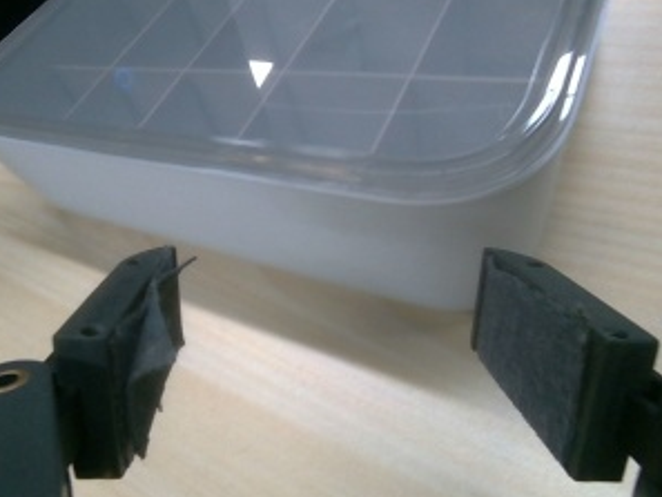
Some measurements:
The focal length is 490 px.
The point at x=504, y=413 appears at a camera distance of 183 mm.
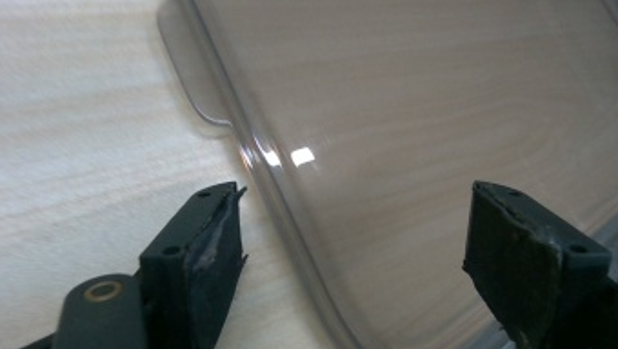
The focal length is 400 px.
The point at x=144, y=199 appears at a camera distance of 105 mm.
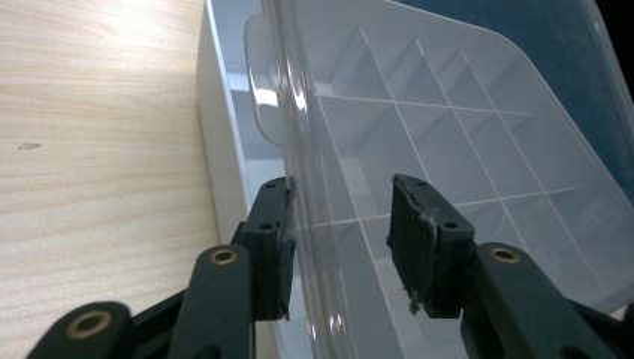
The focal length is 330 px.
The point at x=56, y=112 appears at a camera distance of 182 mm.
